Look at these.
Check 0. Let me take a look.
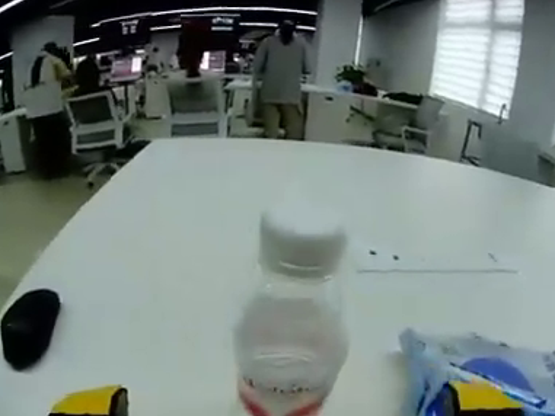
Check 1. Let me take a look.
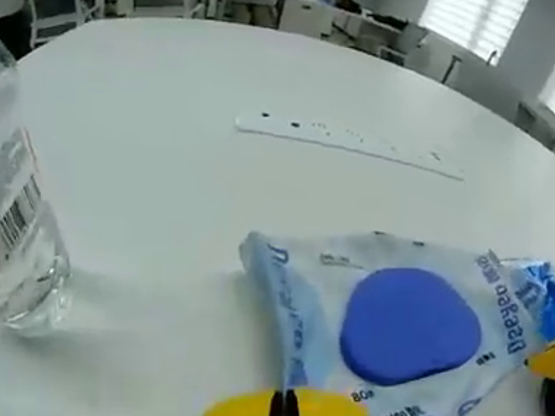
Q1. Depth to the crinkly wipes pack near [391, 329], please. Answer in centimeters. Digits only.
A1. 15.6

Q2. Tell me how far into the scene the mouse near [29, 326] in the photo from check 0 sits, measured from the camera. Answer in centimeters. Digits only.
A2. 21.3

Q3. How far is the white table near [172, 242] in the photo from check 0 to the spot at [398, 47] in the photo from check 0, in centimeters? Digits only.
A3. 613.3

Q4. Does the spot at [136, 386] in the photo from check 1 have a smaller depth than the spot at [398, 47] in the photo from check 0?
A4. Yes.

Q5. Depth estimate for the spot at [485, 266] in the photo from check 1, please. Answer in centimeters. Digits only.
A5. 20.9

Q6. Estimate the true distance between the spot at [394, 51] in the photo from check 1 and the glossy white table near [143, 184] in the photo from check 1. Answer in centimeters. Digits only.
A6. 299.4

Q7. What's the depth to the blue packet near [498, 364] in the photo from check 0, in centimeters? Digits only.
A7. 22.0

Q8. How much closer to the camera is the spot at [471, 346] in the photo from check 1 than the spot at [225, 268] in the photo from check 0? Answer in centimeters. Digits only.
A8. 20.2

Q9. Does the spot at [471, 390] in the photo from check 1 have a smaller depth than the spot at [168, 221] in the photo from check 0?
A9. Yes.

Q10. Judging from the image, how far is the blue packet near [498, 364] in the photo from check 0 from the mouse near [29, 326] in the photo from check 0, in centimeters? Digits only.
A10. 47.4

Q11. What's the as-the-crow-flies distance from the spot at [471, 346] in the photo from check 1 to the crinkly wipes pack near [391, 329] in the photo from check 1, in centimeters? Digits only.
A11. 6.7

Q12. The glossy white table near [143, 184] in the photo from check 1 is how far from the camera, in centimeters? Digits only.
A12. 21.3

